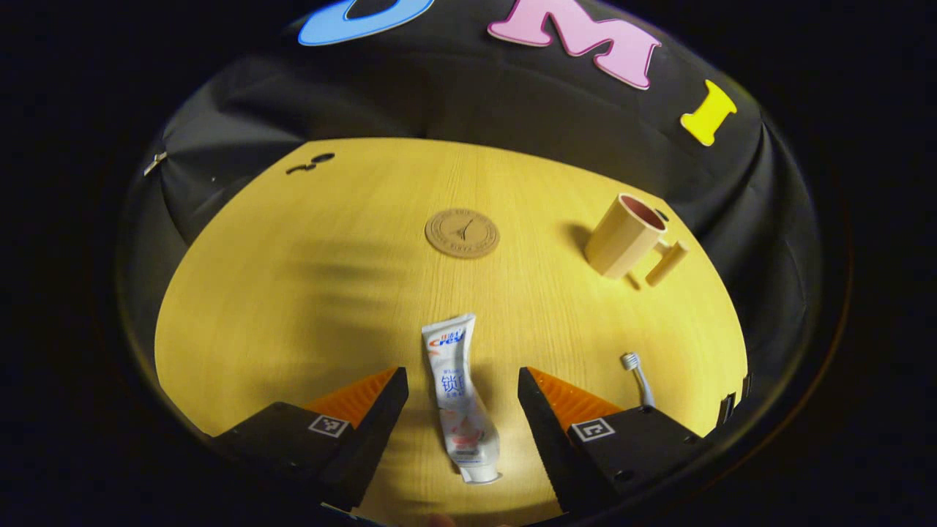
Operator: Which is closest to the camera between the round brown cork coaster and the toothpaste? Tell me briefly.
Robot: The toothpaste sits closer.
Operator: open gripper how much for the round brown cork coaster (cm)? Tell me briefly.
Robot: Just about 9.3 cm.
Operator: At what distance from the camera does the cup appear (cm)? Tell me briefly.
Robot: Approximately 22.6 cm.
